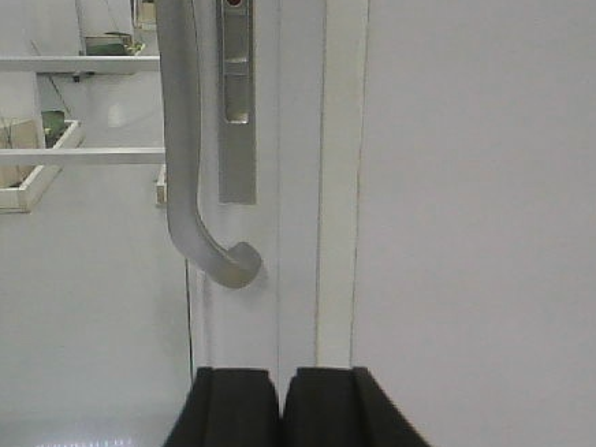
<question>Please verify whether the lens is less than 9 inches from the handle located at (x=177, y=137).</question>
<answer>no</answer>
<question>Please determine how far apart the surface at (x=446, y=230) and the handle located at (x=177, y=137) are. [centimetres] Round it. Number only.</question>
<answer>22</answer>
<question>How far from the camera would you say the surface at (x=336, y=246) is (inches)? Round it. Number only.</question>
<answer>20</answer>
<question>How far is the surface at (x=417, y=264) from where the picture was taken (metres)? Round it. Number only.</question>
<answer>0.53</answer>
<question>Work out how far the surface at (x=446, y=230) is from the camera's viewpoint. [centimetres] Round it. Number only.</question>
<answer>52</answer>
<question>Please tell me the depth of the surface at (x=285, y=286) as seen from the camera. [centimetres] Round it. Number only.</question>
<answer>51</answer>
